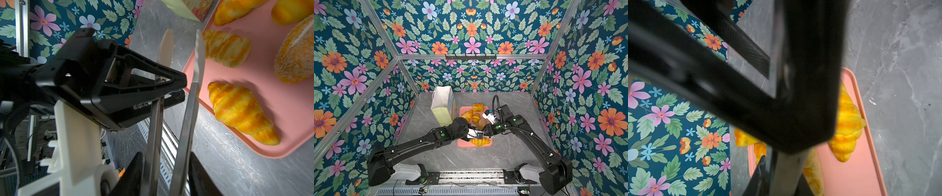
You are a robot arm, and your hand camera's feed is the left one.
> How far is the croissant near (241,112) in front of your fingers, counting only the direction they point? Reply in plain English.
Measured along the approach axis, the fingertips are short of the croissant near (241,112) by 10.1 cm.
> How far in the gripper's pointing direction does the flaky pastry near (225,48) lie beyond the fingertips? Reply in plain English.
Measured along the approach axis, the fingertips are short of the flaky pastry near (225,48) by 17.2 cm.
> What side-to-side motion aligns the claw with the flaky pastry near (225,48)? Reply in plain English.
Relative to the jaws, the side-to-side position of the flaky pastry near (225,48) is 12.5 cm to the right.
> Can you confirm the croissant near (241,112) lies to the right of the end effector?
yes
